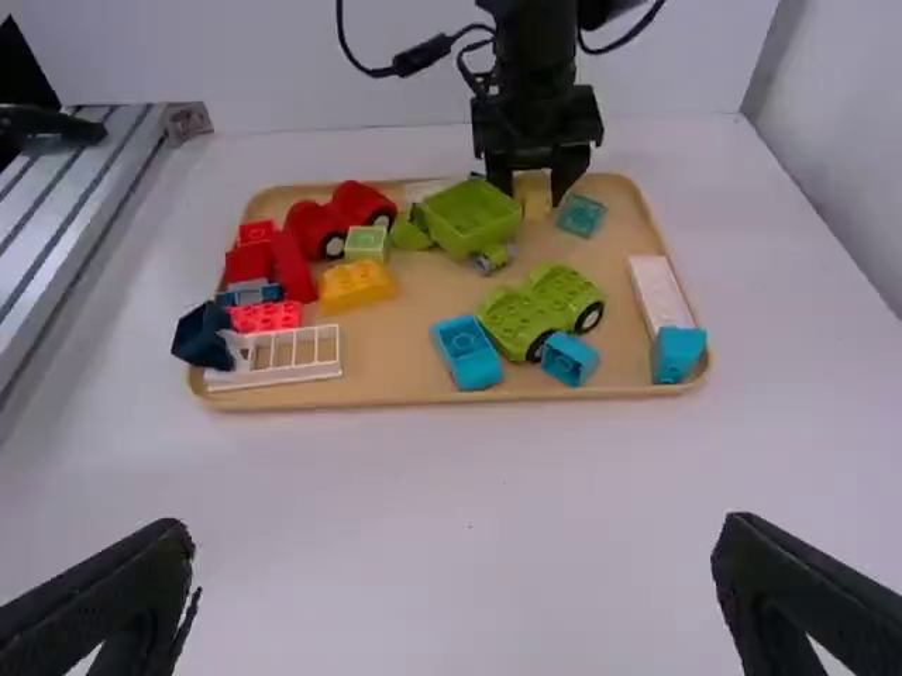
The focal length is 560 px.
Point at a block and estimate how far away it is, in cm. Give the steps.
Location: (465, 354)
Endpoints: (450, 318), (487, 388)
Apparent size = √((487 − 450)² + (388 − 318)²) = 79 px
True size ≈ 5.9 cm
Distance = focal length × true size / apparent size = 560 × 5.9 / 79 = 41.8 cm
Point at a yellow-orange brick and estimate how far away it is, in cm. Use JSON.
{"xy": [360, 286], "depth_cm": 43.7}
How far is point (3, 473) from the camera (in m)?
0.360
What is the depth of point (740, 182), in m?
0.558
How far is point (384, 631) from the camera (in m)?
0.295
